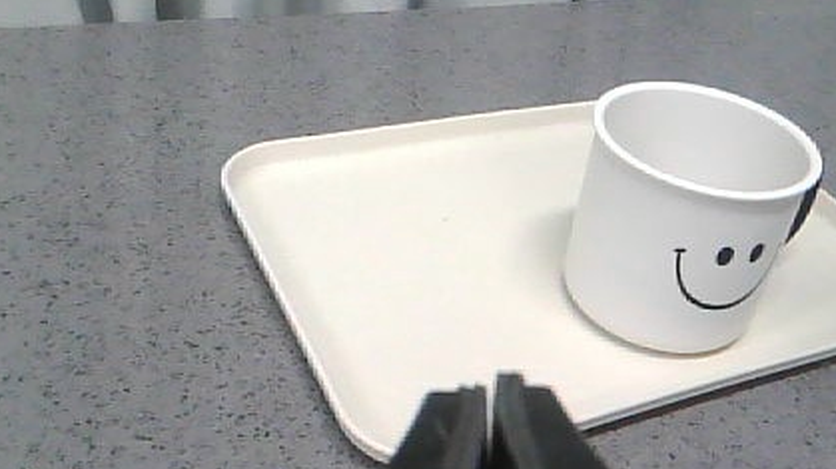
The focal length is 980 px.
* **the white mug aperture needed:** 0.085 m
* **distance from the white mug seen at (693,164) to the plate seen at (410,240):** 0.135 m
